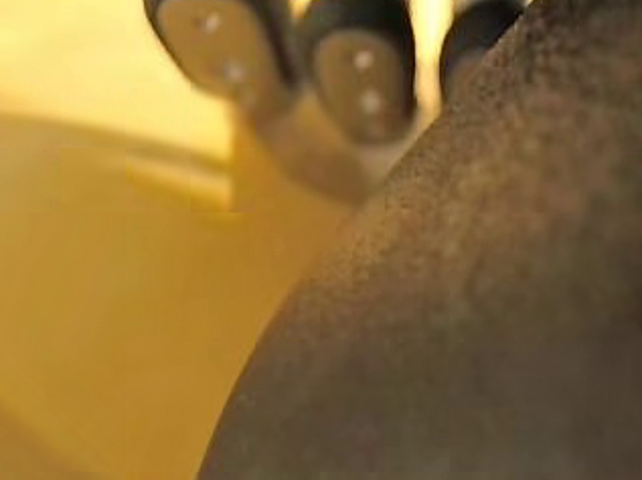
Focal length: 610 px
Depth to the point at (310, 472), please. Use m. Roughly 0.064 meters.
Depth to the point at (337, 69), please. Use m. Roughly 0.103 meters.
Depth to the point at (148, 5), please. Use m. Roughly 0.098 meters.
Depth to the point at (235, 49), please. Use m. Roughly 0.106 meters.
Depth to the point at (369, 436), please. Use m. Roughly 0.057 meters.
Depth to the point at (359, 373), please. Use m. Roughly 0.063 meters.
